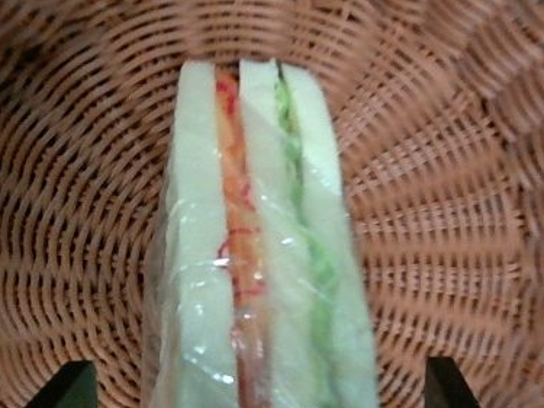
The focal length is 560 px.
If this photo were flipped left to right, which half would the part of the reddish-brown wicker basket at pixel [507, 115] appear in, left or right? Left
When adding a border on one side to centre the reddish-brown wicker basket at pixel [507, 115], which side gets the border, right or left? Right
